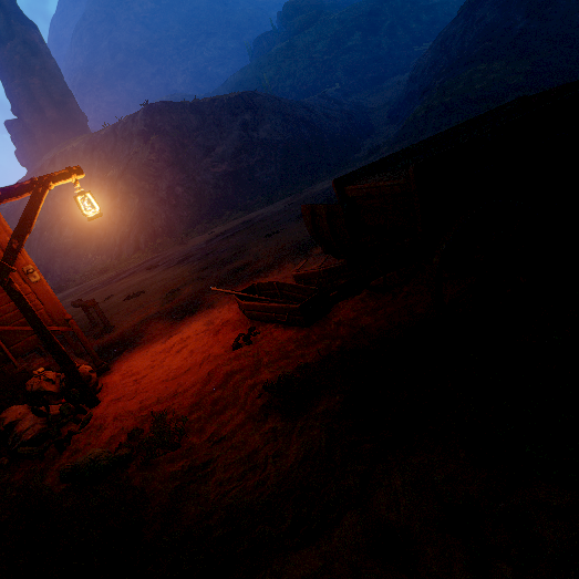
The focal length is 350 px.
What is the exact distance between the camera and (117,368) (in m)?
6.10

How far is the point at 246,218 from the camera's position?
22811 mm

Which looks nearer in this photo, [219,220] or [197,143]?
[219,220]

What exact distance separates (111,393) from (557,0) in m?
32.0

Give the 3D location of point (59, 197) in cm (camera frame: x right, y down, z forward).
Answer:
(-2605, -1025, 3988)

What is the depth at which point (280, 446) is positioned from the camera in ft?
9.24

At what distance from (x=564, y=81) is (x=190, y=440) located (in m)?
26.2

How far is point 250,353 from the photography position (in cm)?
465

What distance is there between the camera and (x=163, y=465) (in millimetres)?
3157

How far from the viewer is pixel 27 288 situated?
5586 millimetres

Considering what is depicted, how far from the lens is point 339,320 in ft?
15.1

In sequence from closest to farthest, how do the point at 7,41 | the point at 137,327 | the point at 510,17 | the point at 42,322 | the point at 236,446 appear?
the point at 236,446, the point at 42,322, the point at 137,327, the point at 510,17, the point at 7,41

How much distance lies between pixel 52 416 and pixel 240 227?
51.4 feet

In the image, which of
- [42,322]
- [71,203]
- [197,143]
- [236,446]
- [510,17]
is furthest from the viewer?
[71,203]

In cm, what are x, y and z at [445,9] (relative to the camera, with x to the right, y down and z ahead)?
(2378, -4262, 5838)

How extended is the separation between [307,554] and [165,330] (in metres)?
5.84

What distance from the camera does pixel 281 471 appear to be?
2.61 m

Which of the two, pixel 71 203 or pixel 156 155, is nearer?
pixel 156 155

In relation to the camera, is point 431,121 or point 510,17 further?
point 510,17

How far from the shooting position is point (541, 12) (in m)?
23.5

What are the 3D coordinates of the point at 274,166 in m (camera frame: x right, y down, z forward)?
(-1.39, -10.41, 31.15)

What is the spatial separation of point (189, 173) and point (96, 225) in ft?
40.3

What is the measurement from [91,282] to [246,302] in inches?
876
